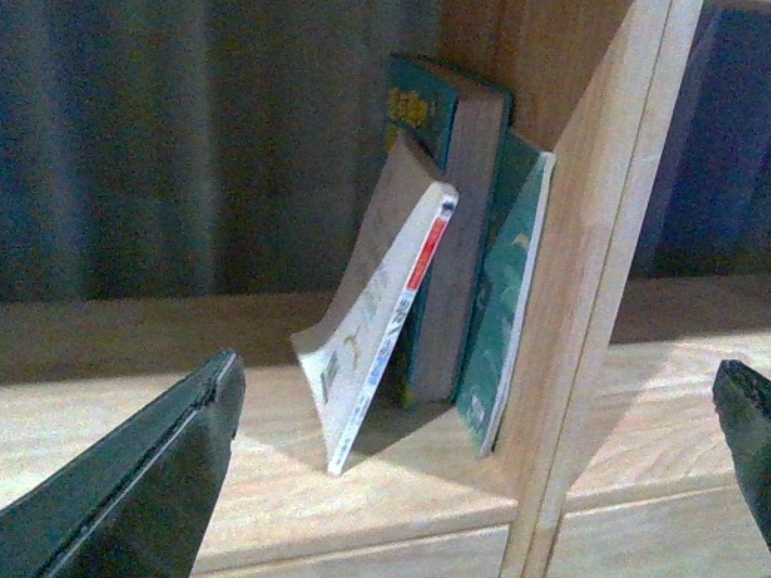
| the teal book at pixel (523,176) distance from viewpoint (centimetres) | 36.4 |
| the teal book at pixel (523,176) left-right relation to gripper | right |
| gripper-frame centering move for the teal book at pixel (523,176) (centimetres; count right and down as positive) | (5.3, 7.4) |
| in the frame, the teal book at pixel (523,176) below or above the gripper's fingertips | above |
